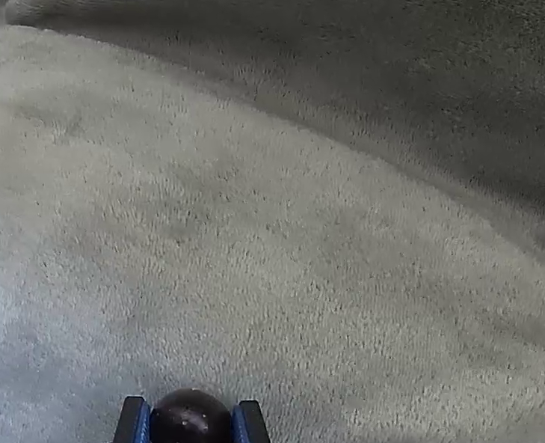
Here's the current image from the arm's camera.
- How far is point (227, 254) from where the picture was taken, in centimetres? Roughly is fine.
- That's 14 centimetres.
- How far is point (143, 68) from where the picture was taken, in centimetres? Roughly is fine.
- That's 17 centimetres.
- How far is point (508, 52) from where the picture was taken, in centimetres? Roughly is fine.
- That's 12 centimetres.
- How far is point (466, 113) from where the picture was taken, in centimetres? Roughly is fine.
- That's 15 centimetres.
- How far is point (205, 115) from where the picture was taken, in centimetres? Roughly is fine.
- That's 16 centimetres.
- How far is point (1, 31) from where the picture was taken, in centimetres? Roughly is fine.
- That's 18 centimetres.
